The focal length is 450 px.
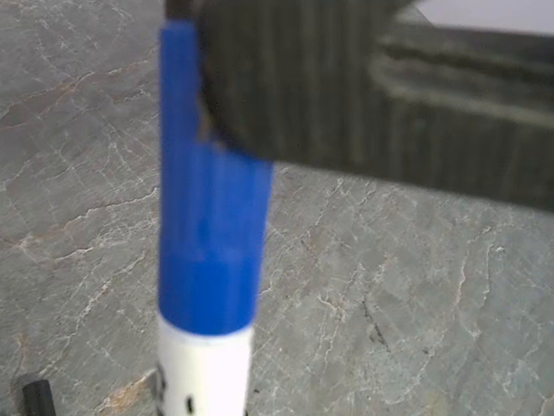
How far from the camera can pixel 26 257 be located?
0.775 ft

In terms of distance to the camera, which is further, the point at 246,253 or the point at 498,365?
the point at 498,365

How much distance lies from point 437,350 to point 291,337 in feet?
0.373

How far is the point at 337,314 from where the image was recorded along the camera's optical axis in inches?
12.58

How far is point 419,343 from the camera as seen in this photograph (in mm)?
340

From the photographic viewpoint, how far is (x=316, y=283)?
1.066ft

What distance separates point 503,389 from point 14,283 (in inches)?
13.17

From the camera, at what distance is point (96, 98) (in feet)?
1.042

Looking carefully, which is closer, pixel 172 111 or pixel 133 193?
pixel 172 111

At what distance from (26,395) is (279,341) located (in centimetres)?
15.2

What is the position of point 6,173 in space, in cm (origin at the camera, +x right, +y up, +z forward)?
(-17.0, 2.1, 25.6)

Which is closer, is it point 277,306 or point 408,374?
point 277,306

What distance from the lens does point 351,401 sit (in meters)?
0.291

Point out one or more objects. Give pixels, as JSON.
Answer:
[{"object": "blue cap", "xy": [214, 223]}]

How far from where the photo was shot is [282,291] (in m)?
0.308

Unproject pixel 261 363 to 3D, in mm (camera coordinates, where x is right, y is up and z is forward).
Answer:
(-11, -88, 274)

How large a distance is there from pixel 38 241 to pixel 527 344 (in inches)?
14.37

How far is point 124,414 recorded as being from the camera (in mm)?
222
